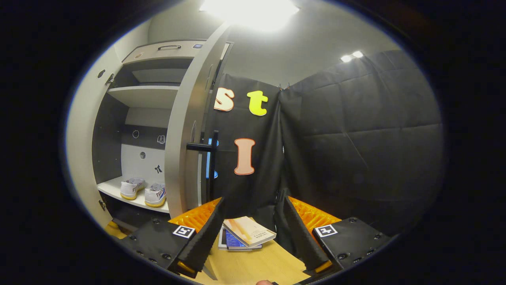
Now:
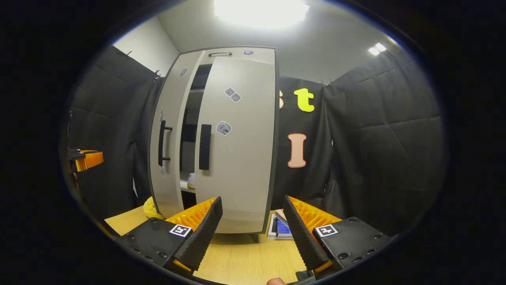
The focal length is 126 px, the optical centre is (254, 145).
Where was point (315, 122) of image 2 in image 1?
[266, 127]
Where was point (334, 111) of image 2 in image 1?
[287, 116]
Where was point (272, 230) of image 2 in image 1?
[222, 242]
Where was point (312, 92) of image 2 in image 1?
[267, 96]
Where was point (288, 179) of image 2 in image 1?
[236, 186]
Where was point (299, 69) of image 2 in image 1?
[258, 70]
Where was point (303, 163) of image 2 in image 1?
[251, 170]
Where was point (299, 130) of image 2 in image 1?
[248, 134]
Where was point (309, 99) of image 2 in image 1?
[262, 102]
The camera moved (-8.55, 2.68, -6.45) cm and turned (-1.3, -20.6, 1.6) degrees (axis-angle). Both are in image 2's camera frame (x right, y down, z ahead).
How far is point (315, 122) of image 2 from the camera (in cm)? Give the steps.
In image 1: (266, 127)
Lens distortion: too large to triangulate
Depth by eye ≈ 99.1 cm
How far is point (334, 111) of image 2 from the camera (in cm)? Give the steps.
In image 1: (287, 116)
Lens distortion: too large to triangulate
Depth by eye ≈ 85.8 cm
